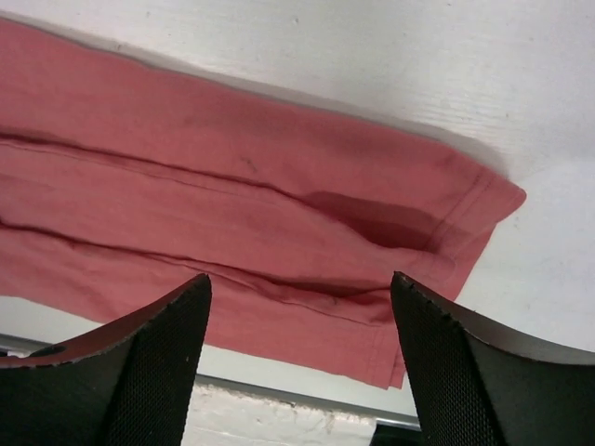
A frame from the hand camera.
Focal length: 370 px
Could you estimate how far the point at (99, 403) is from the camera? Roughly 6.8 centimetres from the viewpoint.
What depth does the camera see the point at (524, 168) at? The depth is 20.6 centimetres.
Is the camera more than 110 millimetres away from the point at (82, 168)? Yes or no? yes
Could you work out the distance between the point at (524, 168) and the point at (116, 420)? About 22.3 centimetres apart.
